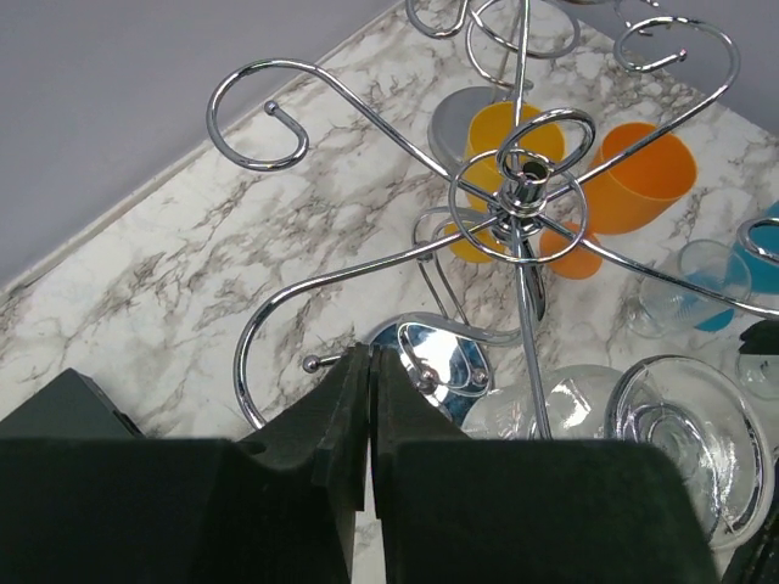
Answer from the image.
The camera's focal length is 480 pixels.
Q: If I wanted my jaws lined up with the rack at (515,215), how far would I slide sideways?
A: right: 5.4 cm
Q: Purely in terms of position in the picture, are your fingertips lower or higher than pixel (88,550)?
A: higher
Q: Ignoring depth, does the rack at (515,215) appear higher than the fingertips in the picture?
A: yes
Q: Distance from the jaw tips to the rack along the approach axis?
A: 6.3 cm
